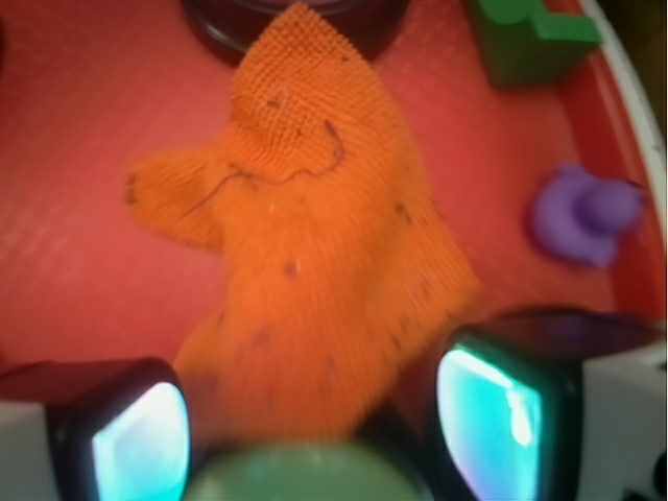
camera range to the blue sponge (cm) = not in frame
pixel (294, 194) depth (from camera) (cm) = 8
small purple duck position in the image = (586, 214)
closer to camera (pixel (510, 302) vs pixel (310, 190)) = pixel (310, 190)
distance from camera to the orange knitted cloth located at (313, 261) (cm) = 7
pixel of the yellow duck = can't see any yellow duck
